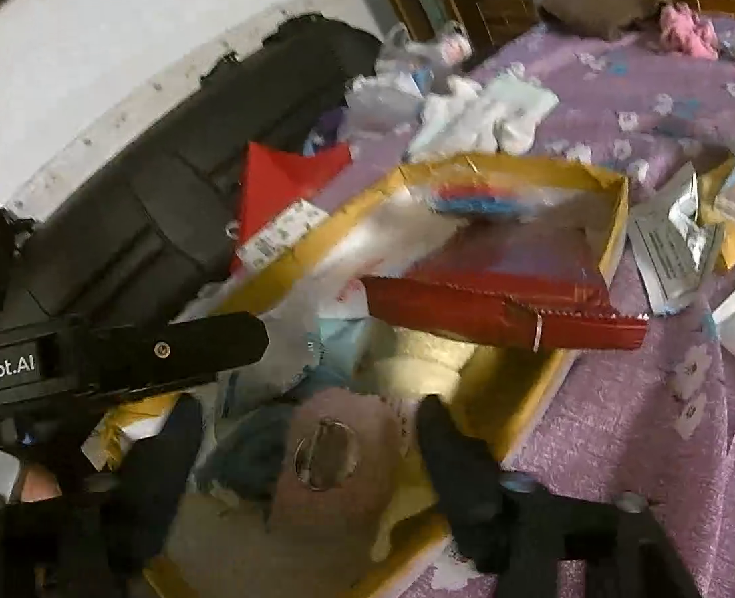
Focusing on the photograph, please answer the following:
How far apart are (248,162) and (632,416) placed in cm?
89.7

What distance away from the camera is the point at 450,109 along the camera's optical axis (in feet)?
1.234

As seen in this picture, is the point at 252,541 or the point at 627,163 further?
the point at 627,163

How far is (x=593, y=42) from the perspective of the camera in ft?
1.385

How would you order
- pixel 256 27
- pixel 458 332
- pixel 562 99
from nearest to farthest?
pixel 458 332 → pixel 562 99 → pixel 256 27

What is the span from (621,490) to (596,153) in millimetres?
234

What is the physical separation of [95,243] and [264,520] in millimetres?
1035

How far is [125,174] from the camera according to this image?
3.122 feet

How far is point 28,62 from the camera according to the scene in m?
0.776

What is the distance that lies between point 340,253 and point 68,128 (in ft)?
3.932

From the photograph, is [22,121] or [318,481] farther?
[22,121]

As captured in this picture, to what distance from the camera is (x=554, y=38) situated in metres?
0.466

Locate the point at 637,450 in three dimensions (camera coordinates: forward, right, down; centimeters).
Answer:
(13.6, 11.5, 6.2)

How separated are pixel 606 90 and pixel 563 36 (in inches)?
8.49

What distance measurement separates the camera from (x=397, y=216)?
0.311 meters

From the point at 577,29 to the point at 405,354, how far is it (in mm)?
567

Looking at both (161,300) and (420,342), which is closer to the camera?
(420,342)

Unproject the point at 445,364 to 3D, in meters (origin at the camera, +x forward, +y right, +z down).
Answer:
(0.156, 0.030, 0.025)

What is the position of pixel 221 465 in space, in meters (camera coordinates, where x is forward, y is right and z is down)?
(0.155, -0.059, 0.070)

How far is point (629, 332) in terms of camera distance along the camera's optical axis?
0.328 ft

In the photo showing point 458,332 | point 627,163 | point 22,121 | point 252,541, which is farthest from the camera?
point 22,121

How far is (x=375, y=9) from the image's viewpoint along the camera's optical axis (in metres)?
1.526

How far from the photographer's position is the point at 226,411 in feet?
0.563
